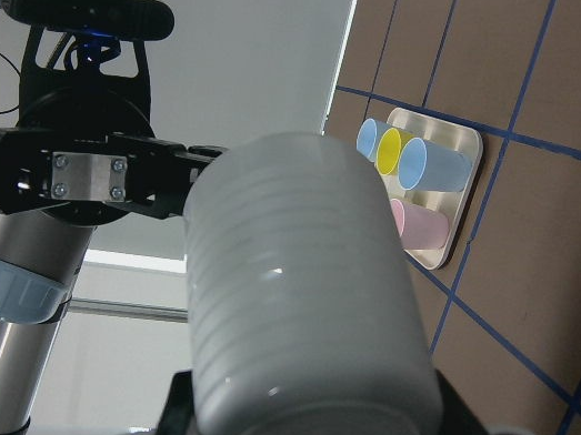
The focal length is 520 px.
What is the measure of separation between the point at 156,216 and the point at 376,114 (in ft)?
2.983

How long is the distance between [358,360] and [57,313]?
0.400m

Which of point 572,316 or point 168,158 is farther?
point 572,316

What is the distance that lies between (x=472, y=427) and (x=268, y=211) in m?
0.069

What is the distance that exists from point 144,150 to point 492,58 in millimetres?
658

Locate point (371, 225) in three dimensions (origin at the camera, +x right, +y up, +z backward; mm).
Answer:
(20, -2, -129)

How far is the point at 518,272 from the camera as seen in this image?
64.4 cm

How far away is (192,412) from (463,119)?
29.45 inches

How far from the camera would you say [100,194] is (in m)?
0.229

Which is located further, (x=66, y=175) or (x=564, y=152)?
(x=564, y=152)

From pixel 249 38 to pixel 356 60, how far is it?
886 mm

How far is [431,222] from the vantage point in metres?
0.768

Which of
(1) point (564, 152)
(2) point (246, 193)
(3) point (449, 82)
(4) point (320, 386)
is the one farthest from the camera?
(3) point (449, 82)

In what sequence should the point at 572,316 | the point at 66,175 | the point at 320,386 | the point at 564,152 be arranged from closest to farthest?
1. the point at 320,386
2. the point at 66,175
3. the point at 572,316
4. the point at 564,152

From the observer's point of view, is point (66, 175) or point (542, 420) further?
point (542, 420)

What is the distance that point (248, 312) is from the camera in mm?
114

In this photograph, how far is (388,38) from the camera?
1.086 metres

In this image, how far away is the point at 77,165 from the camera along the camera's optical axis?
222mm

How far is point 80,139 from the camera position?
10.24 inches

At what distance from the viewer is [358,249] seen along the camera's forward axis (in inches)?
4.76

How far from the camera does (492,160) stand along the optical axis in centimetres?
71.8

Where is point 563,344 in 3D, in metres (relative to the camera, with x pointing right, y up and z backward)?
(0.292, -0.136, -0.565)

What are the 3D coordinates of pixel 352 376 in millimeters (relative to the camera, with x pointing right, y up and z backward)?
(12, -31, -102)
